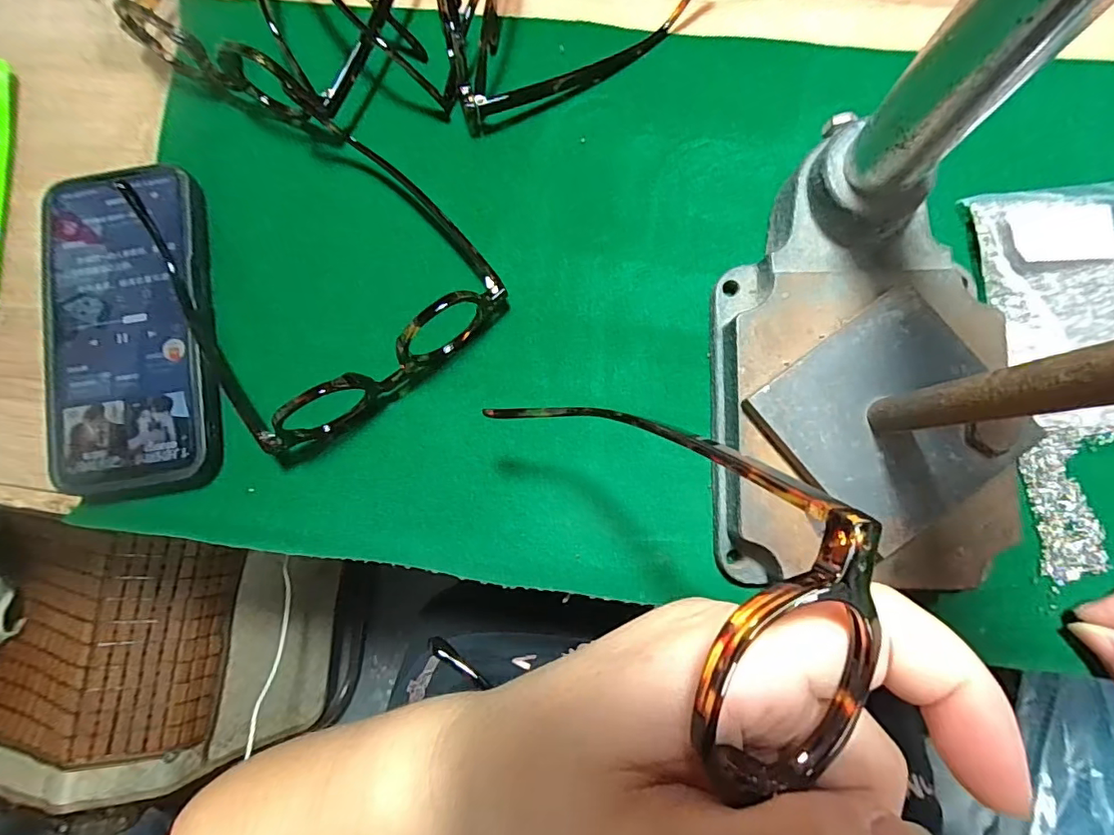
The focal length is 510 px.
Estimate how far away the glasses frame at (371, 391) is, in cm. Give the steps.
Endpoints: (113, 186), (295, 459)
True size: about 16.2 cm
Size in pixels = sqrt((295 - 113)^2 + (459 - 186)^2) = 328 px
Depth = focal length * true size / size in pixels = 510 * 16.2 / 328 = 25.2 cm
